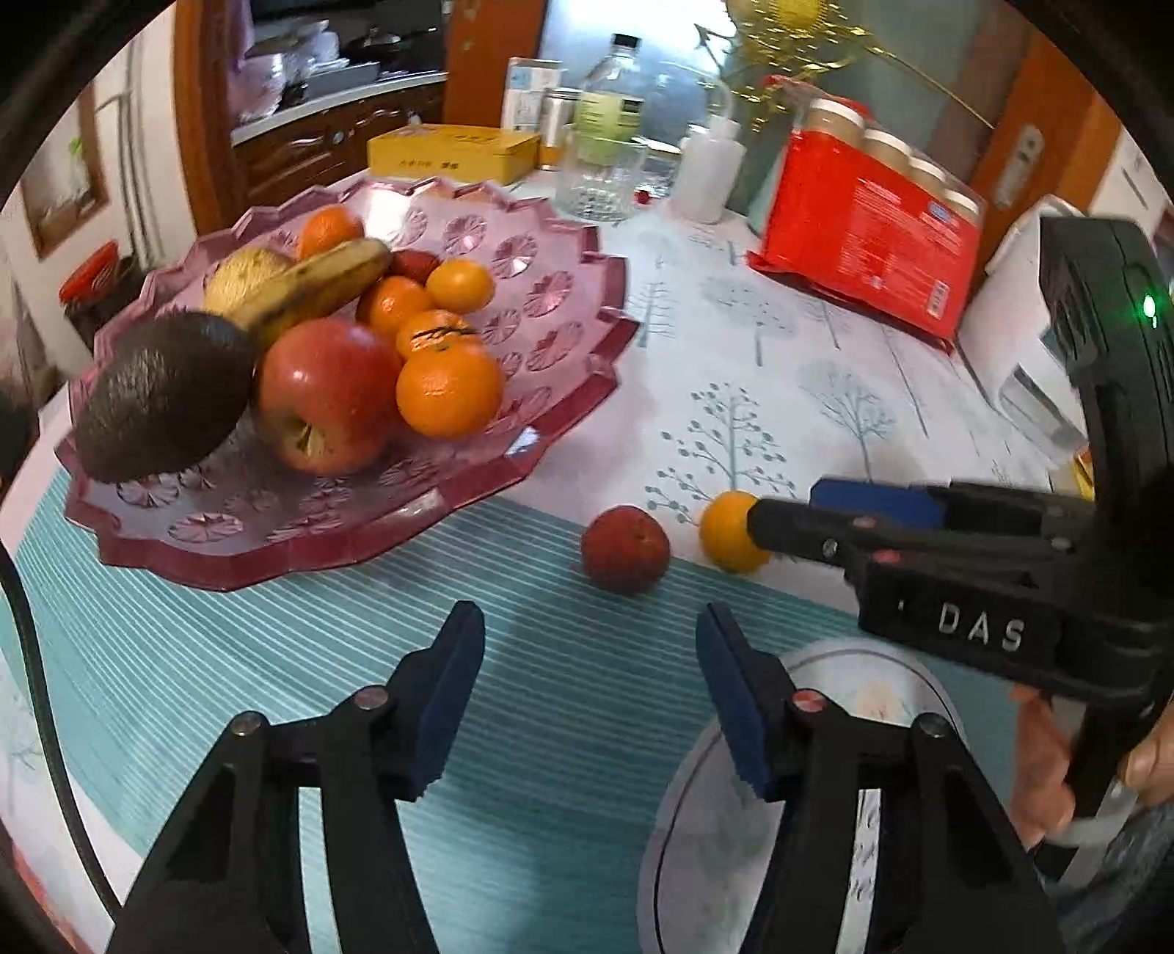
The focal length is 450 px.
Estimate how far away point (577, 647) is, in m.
0.165
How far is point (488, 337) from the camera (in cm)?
21.9
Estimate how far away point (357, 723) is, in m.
0.067
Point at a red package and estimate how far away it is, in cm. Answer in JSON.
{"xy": [866, 221], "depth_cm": 30.7}
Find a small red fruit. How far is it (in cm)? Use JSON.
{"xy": [626, 549], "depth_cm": 16.2}
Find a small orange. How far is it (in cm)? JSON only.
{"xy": [727, 530], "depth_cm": 17.8}
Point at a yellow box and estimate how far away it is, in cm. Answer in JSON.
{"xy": [452, 153], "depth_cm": 36.5}
